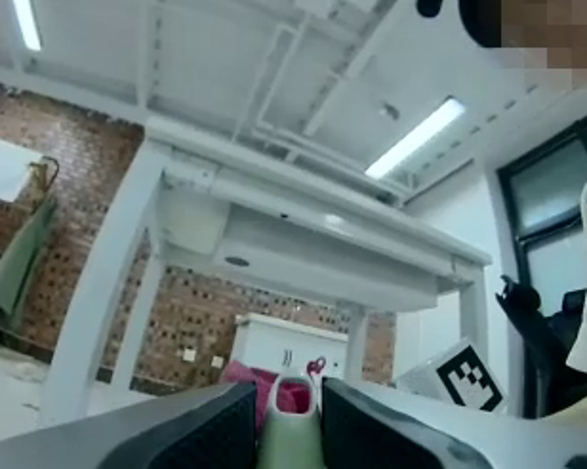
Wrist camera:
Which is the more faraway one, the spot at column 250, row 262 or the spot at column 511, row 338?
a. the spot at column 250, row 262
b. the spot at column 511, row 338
b
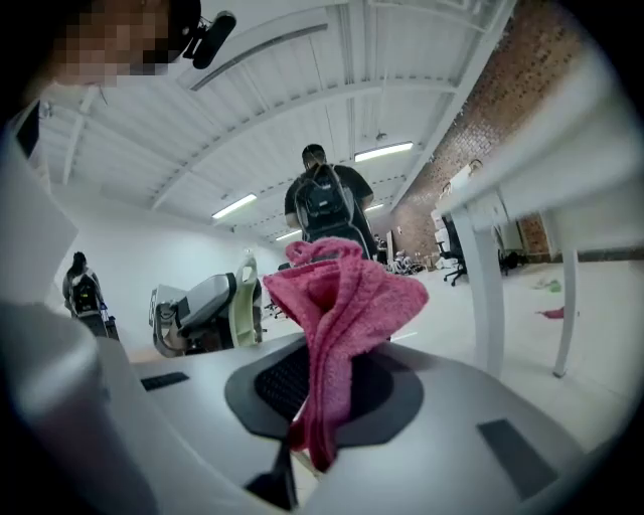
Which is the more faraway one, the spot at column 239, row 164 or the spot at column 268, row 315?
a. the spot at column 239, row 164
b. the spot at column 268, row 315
b
